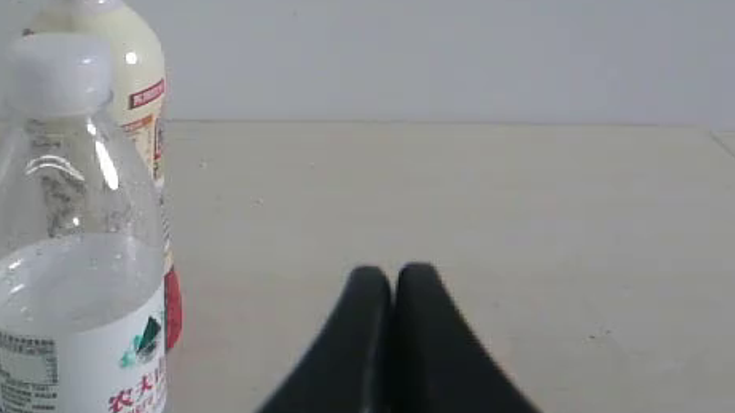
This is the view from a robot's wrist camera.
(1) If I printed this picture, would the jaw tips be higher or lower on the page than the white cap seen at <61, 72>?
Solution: Lower.
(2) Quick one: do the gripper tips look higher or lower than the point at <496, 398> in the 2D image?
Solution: Higher.
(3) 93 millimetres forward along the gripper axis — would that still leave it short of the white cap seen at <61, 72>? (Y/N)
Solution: Y.
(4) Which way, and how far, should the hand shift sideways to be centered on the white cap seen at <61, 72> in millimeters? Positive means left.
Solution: 104
